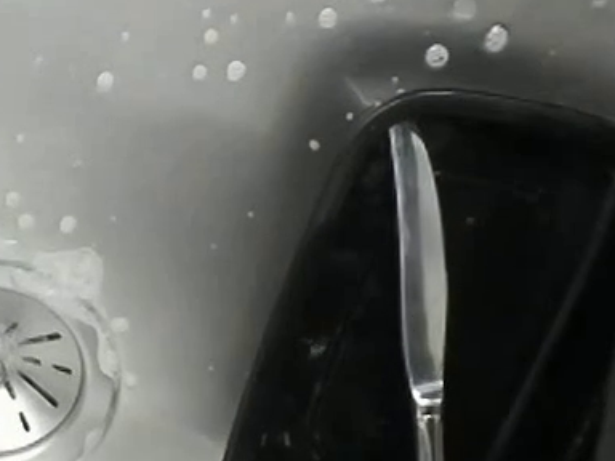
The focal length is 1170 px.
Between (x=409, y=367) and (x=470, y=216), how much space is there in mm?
69

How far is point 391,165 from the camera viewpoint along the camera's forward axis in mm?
485

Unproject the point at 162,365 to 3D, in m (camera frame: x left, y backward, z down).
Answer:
(0.064, -0.514, 0.060)

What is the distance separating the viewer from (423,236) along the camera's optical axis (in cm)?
49.9

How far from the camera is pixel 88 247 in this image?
486 mm

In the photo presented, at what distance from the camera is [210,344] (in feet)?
1.69

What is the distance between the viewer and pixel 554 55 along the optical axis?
48.2 cm

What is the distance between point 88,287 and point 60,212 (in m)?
0.04

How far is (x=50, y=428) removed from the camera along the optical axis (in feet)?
1.69

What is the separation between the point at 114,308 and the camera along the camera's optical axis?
1.637 feet

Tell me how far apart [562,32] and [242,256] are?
15.2cm

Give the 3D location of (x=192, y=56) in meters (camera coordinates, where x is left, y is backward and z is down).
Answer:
(0.045, -0.460, -0.068)

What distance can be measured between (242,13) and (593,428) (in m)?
0.22

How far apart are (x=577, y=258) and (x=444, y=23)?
0.363 feet

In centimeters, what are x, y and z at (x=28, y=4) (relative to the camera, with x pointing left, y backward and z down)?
(10.6, -44.0, -8.7)

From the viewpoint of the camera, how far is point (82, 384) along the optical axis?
511 millimetres

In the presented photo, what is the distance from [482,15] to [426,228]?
8.8cm

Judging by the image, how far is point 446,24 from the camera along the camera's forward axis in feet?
1.55
